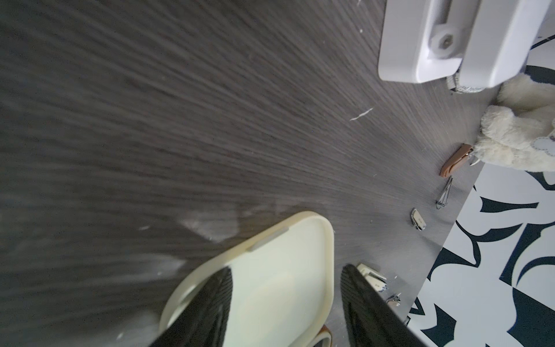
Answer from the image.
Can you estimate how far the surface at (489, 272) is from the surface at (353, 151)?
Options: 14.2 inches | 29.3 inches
29.3 inches
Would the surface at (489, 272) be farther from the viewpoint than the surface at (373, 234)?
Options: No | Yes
Yes
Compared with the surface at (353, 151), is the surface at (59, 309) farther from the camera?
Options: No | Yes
No
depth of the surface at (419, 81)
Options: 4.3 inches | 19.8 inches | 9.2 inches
4.3 inches
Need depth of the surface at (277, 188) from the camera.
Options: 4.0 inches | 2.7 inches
4.0 inches
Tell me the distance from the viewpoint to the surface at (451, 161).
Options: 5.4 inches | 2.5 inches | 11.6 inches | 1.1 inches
11.6 inches
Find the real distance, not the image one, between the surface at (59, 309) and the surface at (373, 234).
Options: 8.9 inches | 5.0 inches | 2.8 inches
8.9 inches
